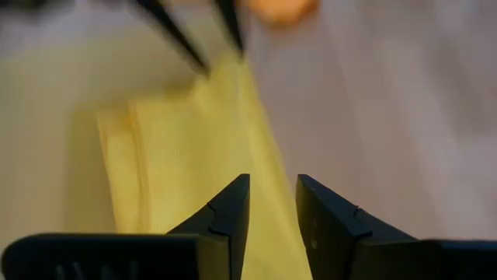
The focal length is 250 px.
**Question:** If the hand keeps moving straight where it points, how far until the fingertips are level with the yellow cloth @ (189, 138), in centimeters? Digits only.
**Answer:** 12.9

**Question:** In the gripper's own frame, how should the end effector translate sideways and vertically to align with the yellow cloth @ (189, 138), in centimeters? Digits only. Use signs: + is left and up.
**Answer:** [6.9, -2.3]

